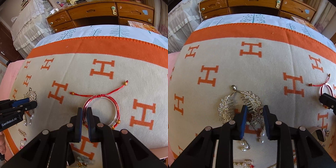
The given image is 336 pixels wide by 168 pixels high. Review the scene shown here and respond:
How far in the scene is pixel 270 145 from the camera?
106 mm

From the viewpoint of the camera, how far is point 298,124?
0.381ft

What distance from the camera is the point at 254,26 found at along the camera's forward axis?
0.19 m

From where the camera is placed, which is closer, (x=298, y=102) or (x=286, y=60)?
(x=298, y=102)

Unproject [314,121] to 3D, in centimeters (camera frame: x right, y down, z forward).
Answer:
(13.2, 7.8, 11.4)

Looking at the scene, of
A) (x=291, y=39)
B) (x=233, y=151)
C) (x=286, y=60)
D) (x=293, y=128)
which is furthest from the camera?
(x=291, y=39)

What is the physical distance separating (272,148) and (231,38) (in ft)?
0.85

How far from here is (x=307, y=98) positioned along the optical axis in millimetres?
129

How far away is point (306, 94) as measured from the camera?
13.2cm

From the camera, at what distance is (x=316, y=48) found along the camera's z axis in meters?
0.17

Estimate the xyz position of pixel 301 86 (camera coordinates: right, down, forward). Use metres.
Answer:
(0.098, 0.004, 0.137)

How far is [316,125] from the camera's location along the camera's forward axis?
0.11 metres

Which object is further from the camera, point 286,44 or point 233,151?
point 286,44

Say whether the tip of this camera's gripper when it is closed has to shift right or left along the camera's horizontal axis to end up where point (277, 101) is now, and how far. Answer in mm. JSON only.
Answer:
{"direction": "right", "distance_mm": 40}

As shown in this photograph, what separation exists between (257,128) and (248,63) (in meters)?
0.12

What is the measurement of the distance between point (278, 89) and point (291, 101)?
0.04m

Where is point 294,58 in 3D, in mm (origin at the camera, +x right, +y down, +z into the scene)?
(94, -58, 155)

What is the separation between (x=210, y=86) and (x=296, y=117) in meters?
0.17

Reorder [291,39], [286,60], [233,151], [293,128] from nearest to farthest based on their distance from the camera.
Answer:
[293,128], [233,151], [286,60], [291,39]

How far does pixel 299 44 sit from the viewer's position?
0.17 meters

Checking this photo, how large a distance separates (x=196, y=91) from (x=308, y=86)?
233 millimetres

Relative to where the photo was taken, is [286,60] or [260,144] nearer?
[260,144]

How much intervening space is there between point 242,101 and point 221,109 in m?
0.04

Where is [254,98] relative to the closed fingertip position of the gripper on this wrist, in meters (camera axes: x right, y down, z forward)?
(0.001, -0.017, 0.002)

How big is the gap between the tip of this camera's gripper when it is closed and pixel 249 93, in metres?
0.03

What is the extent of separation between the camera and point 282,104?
12.8cm

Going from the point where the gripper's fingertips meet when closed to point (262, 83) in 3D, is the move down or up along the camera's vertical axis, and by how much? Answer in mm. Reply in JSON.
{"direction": "up", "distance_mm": 42}
